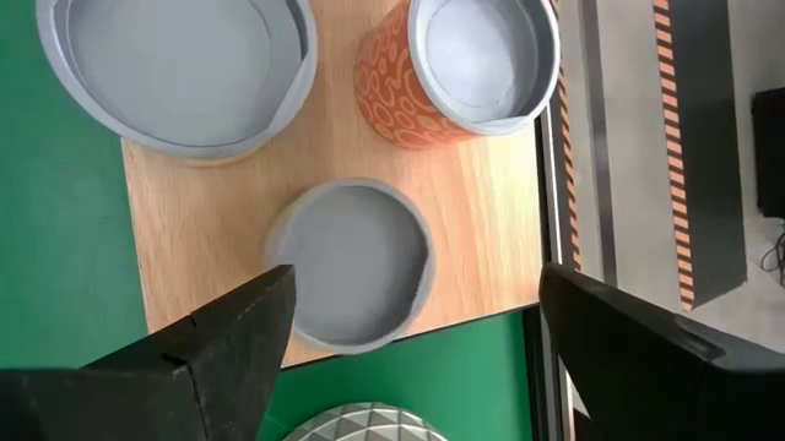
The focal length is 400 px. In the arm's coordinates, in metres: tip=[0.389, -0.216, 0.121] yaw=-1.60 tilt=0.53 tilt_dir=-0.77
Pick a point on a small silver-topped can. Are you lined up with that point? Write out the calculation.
Small silver-topped can: at (356, 276)
Where the gripper would land: (371, 269)
Offset right in the picture ≈ -0.006 m
Offset up in the picture ≈ -0.002 m
Picture right, in the arm's axes = (cos(yaw), sin(yaw)) = (cos(-1.60), sin(-1.60)) = (-0.029, -1.000)
Picture up, in the arm's axes = (-sin(yaw), cos(yaw)) = (1.000, -0.029)
Move = offset right × picture right + offset up × picture up = -0.006 × (-0.029, -1.000) + (-0.002) × (1.000, -0.029) = (-0.002, 0.006) m
Goal = tip + move = (0.389, -0.216) + (-0.002, 0.006) = (0.387, -0.210) m
Length of the move = √((-0.002)² + 0.006²) = 0.006 m
Lined up (within 0.02 m)? 0.006 < 0.02, so yes
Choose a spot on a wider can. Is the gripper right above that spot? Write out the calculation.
Wider can: at (184, 67)
Where the gripper would land: (371, 269)
Offset right in the picture ≈ -0.063 m
Offset up in the picture ≈ 0.058 m
Picture right, in the arm's axes = (cos(yaw), sin(yaw)) = (cos(-1.60), sin(-1.60)) = (-0.029, -1.000)
Picture up, in the arm's axes = (-sin(yaw), cos(yaw)) = (1.000, -0.029)
Move = offset right × picture right + offset up × picture up = -0.063 × (-0.029, -1.000) + 0.058 × (1.000, -0.029) = (0.060, 0.061) m
Goal = tip + move = (0.389, -0.216) + (0.060, 0.061) = (0.449, -0.155) m
Length of the move = √(0.060² + 0.061²) = 0.086 m
Lined up (within 0.02 m)? 0.086 ≥ 0.02, so no
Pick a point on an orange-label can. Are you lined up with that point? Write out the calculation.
Orange-label can: at (456, 67)
Where the gripper would land: (371, 269)
Offset right in the picture ≈ 0.020 m
Offset up in the picture ≈ 0.072 m
Picture right, in the arm's axes = (cos(yaw), sin(yaw)) = (cos(-1.60), sin(-1.60)) = (-0.029, -1.000)
Picture up, in the arm's axes = (-sin(yaw), cos(yaw)) = (1.000, -0.029)
Move = offset right × picture right + offset up × picture up = 0.020 × (-0.029, -1.000) + 0.072 × (1.000, -0.029) = (0.071, -0.022) m
Goal = tip + move = (0.389, -0.216) + (0.071, -0.022) = (0.460, -0.238) m
Length of the move = √(0.071² + (-0.022)²) = 0.074 m
Lined up (within 0.02 m)? 0.074 ≥ 0.02, so no
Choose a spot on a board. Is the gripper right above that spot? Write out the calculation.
Board: at (492, 245)
Where the gripper would land: (371, 269)
Offset right in the picture ≈ 0.078 m
Offset up in the picture ≈ 0.007 m
Picture right, in the arm's axes = (cos(yaw), sin(yaw)) = (cos(-1.60), sin(-1.60)) = (-0.029, -1.000)
Picture up, in the arm's axes = (-sin(yaw), cos(yaw)) = (1.000, -0.029)
Move = offset right × picture right + offset up × picture up = 0.078 × (-0.029, -1.000) + 0.007 × (1.000, -0.029) = (0.005, -0.078) m
Goal = tip + move = (0.389, -0.216) + (0.005, -0.078) = (0.394, -0.294) m
Length of the move = √(0.005² + (-0.078)²) = 0.078 m
Lined up (within 0.02 m)? 0.078 ≥ 0.02, so no
